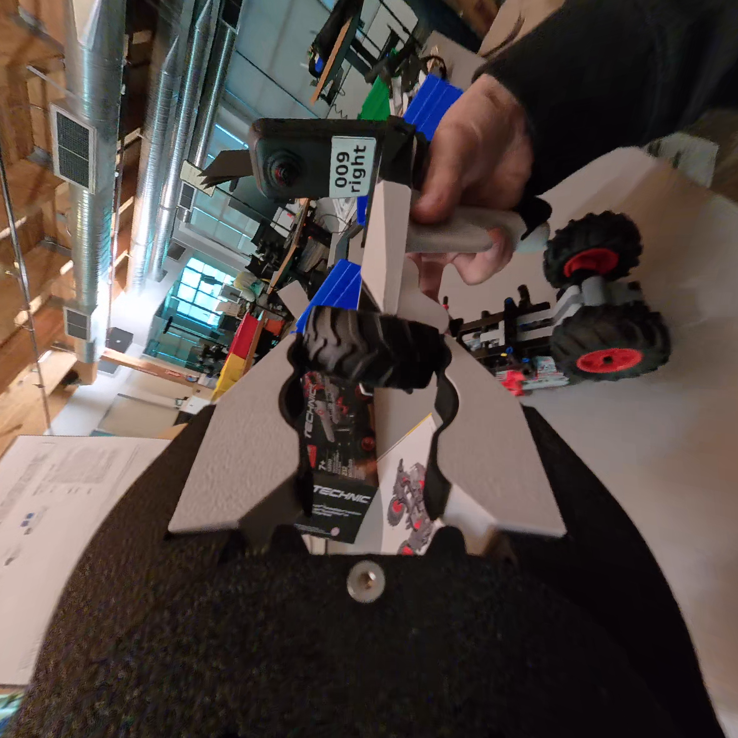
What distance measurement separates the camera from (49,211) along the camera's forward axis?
158.02 inches

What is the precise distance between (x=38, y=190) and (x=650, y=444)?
530.7cm

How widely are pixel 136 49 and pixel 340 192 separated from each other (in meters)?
5.928

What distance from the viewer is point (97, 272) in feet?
13.459

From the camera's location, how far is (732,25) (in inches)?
6.07

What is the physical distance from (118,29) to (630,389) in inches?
169.64

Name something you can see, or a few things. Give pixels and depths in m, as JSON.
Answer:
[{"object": "grey table", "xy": [654, 454], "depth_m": 0.205}, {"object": "white poster board", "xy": [59, 519], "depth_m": 0.425}, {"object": "black lego box", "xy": [339, 439], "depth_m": 0.448}, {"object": "part-built lego vehicle", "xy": [519, 339], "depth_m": 0.244}, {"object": "black lego wheel", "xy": [371, 351], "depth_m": 0.107}]

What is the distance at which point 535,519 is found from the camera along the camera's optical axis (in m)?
0.063

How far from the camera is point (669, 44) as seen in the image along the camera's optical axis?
15.6 centimetres

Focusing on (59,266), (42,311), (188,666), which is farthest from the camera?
(42,311)

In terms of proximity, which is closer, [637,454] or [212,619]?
[212,619]

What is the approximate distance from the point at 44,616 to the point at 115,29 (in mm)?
4124

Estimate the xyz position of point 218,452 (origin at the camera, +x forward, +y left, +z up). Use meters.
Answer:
(0.077, 0.037, -0.021)

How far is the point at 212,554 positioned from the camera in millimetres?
57

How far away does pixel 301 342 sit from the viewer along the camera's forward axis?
0.122 m

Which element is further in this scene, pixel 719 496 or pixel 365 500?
pixel 365 500

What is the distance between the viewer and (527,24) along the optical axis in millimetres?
838

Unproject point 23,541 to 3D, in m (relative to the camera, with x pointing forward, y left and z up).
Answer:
(0.409, 0.457, -0.228)
